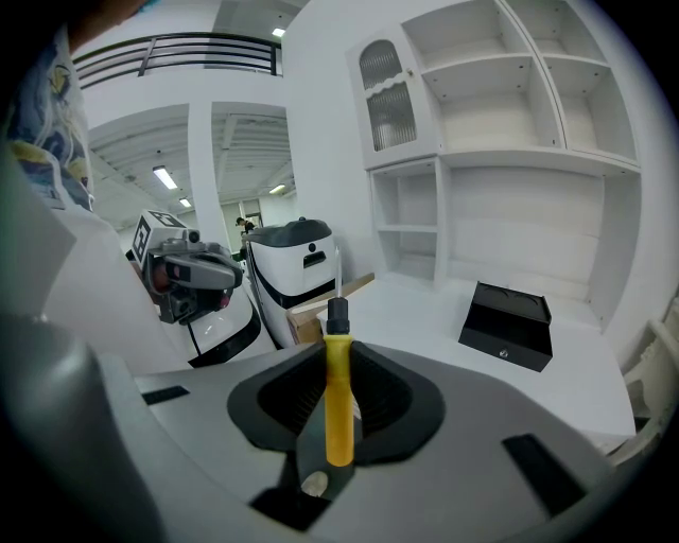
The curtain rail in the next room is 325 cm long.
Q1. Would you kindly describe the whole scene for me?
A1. A gripper in the foreground holds a yellow tool with a black collar and a thin metal shaft, above a white desk with an open black box on it. White shelves with a small glass-paned door rise behind the desk. To the left are a black and white machine, another gripper-like device with a black and white marker, and part of a person, with a dark railing above.

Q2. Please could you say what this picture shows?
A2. It shows a wide-angle view from a gripper holding a yellow-handled tool near a white desk with shelves, in a bright white room.

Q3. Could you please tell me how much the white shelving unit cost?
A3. Sorry, the photo can't show its price.

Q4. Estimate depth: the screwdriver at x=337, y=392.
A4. 10.3 cm

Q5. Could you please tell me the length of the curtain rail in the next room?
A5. It is 325 cm long.

